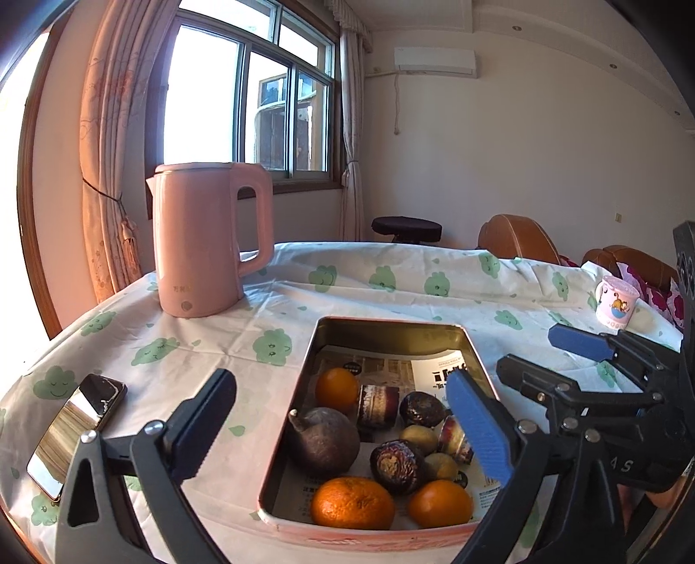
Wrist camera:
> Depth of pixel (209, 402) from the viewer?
8.1 cm
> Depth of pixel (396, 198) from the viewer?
241.2 cm
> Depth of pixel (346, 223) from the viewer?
236.7 cm
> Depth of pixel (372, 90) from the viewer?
203.8 cm
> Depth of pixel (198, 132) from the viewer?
98.3 cm
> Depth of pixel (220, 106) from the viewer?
103.1 cm
